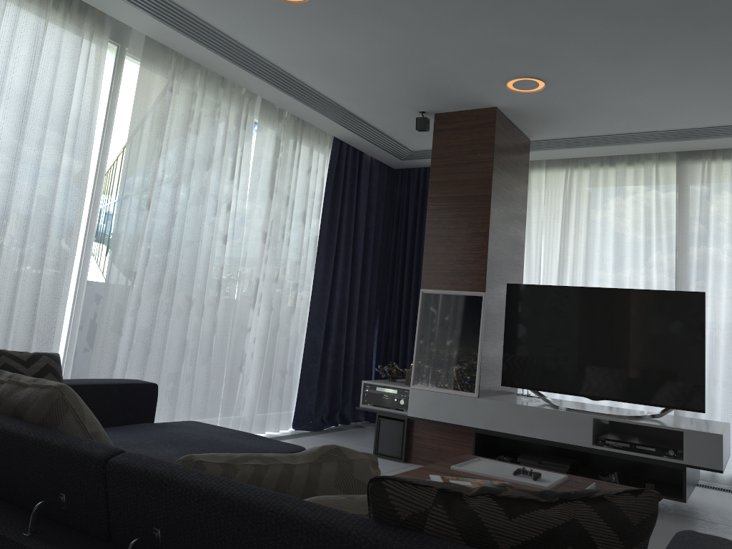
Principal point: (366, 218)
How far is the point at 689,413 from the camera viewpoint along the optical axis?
4830mm

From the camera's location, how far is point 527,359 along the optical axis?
167 inches

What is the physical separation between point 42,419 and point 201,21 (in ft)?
9.18

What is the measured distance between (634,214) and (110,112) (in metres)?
4.17

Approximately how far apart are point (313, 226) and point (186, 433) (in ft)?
9.03

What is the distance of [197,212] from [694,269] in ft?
12.7

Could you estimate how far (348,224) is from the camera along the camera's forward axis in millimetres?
5895

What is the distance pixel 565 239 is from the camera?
5581mm

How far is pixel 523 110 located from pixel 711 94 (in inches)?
47.3

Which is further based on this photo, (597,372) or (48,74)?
(597,372)

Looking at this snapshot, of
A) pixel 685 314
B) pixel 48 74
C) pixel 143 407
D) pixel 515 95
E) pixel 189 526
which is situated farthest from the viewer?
pixel 515 95

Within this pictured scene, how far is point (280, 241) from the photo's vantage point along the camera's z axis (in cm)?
506

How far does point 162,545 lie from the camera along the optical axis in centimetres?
108

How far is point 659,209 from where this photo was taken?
5.26 m

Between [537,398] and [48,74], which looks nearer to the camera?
[48,74]

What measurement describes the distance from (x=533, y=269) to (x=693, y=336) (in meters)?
2.04

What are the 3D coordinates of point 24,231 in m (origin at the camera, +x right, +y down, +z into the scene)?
(-1.82, 0.07, 3.38)

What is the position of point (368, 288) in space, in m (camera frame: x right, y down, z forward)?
(0.02, 0.68, 6.13)

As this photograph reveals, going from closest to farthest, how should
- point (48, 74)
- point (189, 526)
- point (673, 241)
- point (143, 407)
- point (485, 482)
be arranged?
point (189, 526) → point (485, 482) → point (143, 407) → point (48, 74) → point (673, 241)

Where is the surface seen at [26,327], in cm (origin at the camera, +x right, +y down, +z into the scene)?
(-181, 59, 337)

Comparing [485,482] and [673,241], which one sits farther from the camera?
[673,241]

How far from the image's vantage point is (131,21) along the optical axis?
3.78 m

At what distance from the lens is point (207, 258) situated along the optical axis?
442 centimetres
